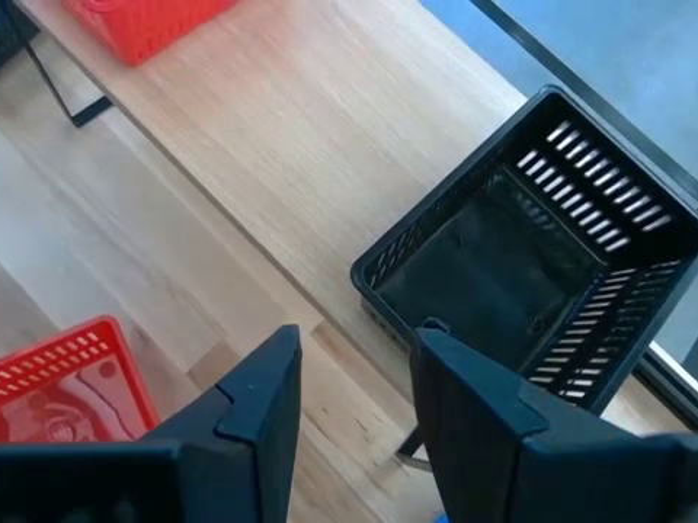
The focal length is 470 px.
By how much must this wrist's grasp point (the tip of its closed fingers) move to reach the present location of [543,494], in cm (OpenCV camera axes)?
(2.1, 0.9, -5.2)

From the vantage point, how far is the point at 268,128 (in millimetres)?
261

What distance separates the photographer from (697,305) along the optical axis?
153.4 centimetres

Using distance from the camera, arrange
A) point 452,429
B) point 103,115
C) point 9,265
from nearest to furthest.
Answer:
point 452,429 → point 9,265 → point 103,115

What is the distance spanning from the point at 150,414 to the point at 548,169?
0.302 metres

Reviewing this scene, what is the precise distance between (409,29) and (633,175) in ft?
0.524

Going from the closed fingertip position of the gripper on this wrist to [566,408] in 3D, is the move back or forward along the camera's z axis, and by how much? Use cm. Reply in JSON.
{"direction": "back", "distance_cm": 4.0}

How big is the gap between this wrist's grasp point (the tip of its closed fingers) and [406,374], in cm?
13.6

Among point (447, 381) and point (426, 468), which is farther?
point (426, 468)

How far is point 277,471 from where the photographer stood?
0.232ft

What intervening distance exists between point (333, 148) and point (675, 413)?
1.293 ft

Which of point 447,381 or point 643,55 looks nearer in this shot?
point 447,381

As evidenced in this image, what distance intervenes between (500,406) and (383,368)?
17.1cm

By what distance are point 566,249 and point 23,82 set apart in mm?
443

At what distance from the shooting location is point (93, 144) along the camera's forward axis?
0.382 metres

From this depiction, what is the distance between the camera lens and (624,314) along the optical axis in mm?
241

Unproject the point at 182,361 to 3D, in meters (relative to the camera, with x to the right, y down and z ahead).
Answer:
(-0.126, 0.075, 0.348)

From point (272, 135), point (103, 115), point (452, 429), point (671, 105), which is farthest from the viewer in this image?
point (671, 105)

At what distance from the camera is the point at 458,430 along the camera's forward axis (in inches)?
3.16

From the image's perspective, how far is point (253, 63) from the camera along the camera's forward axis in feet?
0.893

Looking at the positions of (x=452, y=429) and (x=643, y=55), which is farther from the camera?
(x=643, y=55)

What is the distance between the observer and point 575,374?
0.231 meters

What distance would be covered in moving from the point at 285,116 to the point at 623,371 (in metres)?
0.210

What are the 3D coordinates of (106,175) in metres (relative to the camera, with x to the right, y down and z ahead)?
(-0.202, -0.072, 0.377)

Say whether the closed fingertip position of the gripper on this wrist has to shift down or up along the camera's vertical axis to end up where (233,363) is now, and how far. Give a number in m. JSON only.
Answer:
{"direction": "down", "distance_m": 0.060}

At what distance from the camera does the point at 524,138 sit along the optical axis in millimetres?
272

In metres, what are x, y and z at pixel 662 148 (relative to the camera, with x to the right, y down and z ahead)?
(1.093, -0.395, 1.733)
